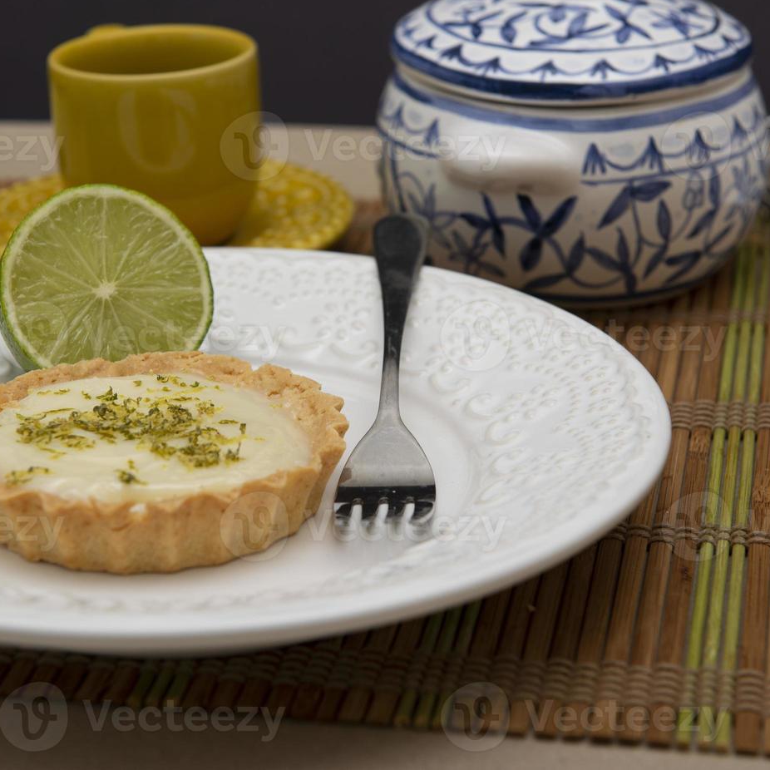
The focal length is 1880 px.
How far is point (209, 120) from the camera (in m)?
0.600
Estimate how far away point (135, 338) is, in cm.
53.7
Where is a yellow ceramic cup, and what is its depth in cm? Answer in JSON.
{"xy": [161, 116], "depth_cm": 59.2}
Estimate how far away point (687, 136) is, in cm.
55.5
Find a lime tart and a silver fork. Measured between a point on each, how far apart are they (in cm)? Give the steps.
Lime tart: at (143, 461), depth ≈ 44.7 cm
Silver fork: at (389, 437), depth ≈ 48.0 cm
Offset across the image ≈ 6.0 cm
Depth offset = 48.0 - 44.7 = 3.3 cm
Distance = √(offset across the image² + depth offset²) = √(6.0² + 3.3²) = 6.8 cm
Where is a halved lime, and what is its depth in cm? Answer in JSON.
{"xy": [101, 279], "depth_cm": 53.8}
